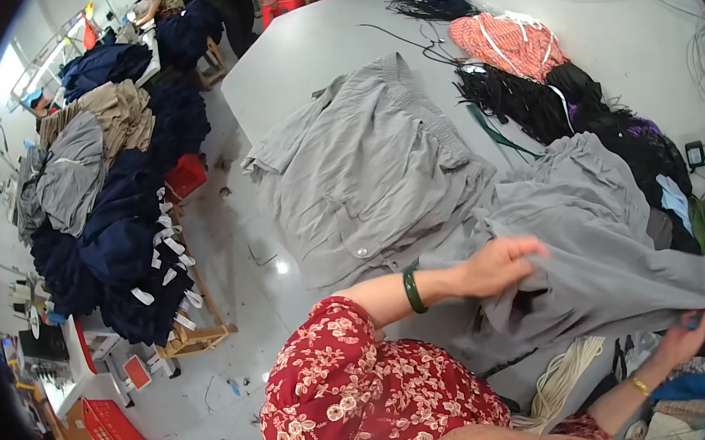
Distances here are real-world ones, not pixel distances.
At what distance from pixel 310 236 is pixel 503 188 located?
0.41 metres

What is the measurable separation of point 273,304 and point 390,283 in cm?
112.5

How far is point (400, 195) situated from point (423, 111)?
231 millimetres

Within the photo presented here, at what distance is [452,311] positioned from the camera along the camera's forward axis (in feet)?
1.64

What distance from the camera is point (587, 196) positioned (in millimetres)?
314

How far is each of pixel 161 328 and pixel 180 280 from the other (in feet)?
0.72

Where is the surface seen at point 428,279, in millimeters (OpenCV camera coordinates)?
(94, 75, 313)

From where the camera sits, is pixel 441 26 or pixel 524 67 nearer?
pixel 524 67

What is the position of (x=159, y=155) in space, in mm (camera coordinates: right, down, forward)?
(-962, -309, 1003)

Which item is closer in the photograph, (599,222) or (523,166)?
(599,222)

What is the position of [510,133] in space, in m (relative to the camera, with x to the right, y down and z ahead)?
(0.448, -0.246, 0.619)

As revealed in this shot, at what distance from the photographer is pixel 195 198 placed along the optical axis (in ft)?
4.74

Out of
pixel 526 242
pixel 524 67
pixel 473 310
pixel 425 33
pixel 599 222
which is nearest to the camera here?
pixel 526 242

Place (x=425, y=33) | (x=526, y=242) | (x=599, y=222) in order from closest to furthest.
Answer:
(x=526, y=242) → (x=599, y=222) → (x=425, y=33)

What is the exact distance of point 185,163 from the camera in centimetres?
149.0

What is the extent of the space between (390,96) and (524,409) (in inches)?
33.21

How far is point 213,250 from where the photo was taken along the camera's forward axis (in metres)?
1.35

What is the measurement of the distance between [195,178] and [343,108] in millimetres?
1339

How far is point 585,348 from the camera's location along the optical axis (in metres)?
0.39

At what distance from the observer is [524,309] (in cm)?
35.0

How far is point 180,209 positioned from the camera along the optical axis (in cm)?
141.4

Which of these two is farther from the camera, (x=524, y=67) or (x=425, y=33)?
(x=425, y=33)

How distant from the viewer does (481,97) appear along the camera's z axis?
0.65 meters
